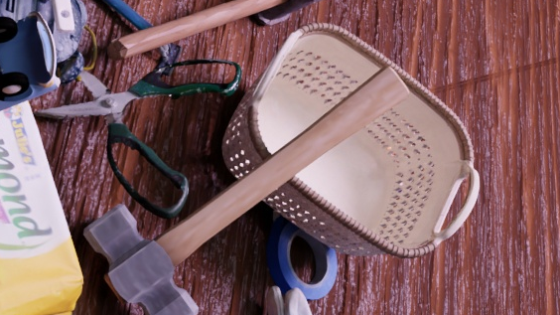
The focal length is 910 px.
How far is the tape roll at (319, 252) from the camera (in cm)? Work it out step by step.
Edge pixels: (267, 241), (334, 283)
True span across the view ≈ 8.6 cm
Span in the image = √((334 − 267)² + (283 − 241)²) = 79 px
Distance from the camera = focal length × true span ÷ span in the image = 910 × 8.6 ÷ 79 = 99.1 cm
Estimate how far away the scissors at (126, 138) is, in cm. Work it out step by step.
Edge pixels: (36, 112), (188, 181)
True span across the view ≈ 15.0 cm
Span in the image = √((188 − 36)² + (181 − 112)²) = 167 px
Distance from the camera = focal length × true span ÷ span in the image = 910 × 15.0 ÷ 167 = 81.7 cm
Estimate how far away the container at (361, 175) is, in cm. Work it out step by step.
Edge pixels: (256, 82), (461, 225)
True span across the view ≈ 25.7 cm
Span in the image = √((461 − 256)² + (225 − 82)²) = 250 px
Distance from the camera = focal length × true span ÷ span in the image = 910 × 25.7 ÷ 250 = 93.5 cm
